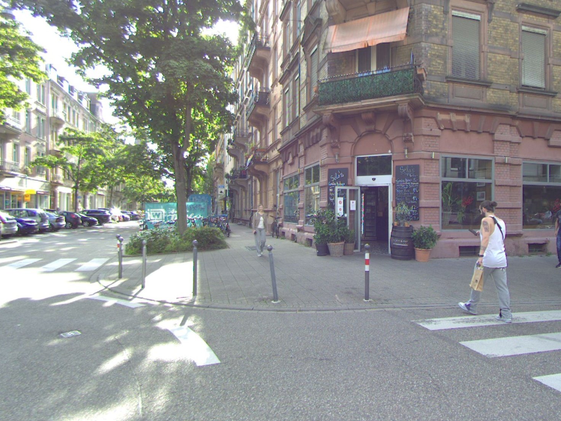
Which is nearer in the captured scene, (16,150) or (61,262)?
(61,262)

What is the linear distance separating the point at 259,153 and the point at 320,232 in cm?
1611

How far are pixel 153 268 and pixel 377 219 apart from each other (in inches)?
363

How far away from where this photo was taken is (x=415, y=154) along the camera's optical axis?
10939mm

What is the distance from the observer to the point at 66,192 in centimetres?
5034

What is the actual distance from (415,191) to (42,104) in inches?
1723

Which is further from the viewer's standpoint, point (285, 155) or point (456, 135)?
point (285, 155)

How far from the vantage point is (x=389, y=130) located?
11.4 metres

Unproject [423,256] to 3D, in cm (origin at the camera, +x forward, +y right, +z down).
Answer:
(1043, 408, 126)

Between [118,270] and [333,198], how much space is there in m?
6.40

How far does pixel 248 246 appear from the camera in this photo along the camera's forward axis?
14370mm

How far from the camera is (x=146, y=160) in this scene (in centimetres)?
3589

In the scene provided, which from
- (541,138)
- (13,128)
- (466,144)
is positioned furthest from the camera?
(13,128)

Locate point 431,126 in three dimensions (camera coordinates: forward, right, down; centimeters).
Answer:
(1106, 461, -246)

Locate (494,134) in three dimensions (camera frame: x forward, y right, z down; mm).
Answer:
(11498, 6866, -2328)

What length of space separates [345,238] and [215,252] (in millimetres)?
4367

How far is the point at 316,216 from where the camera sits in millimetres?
11992

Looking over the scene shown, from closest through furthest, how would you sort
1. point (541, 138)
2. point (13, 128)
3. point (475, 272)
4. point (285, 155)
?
1. point (475, 272)
2. point (541, 138)
3. point (285, 155)
4. point (13, 128)

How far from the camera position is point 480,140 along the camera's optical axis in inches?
454

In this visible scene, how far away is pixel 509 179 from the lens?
1188 centimetres

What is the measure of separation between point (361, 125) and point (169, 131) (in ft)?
25.1

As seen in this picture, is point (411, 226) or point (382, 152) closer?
point (411, 226)

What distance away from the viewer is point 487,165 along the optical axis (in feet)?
38.2
